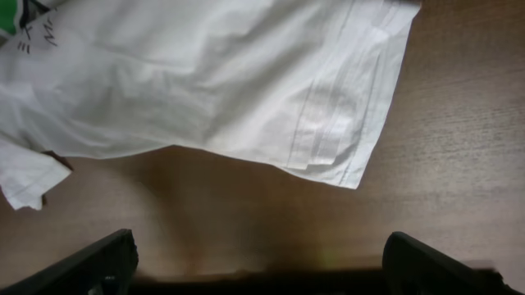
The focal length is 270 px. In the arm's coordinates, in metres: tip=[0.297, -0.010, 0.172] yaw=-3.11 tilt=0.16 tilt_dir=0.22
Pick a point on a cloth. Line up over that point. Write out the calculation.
Cloth: at (248, 80)
Where the gripper would land: (291, 99)
Error right in the image ≈ -0.040 m
Error up in the image ≈ 0.017 m
Image right, in the arm's axes = (cos(yaw), sin(yaw)) = (cos(-3.11), sin(-3.11)) = (-1.000, -0.032)
Image up, in the arm's axes = (-sin(yaw), cos(yaw)) = (0.032, -1.000)
Move = error right × image right + error up × image up = -0.040 × (-1.000, -0.032) + 0.017 × (0.032, -1.000) = (0.041, -0.016) m
New position = tip + move = (0.297, -0.010) + (0.041, -0.016) = (0.338, -0.026) m
Distance to move = √(0.041² + (-0.016)²) = 0.044 m
Lined up before moving (within 0.02 m)? 0.044 ≥ 0.02, so no
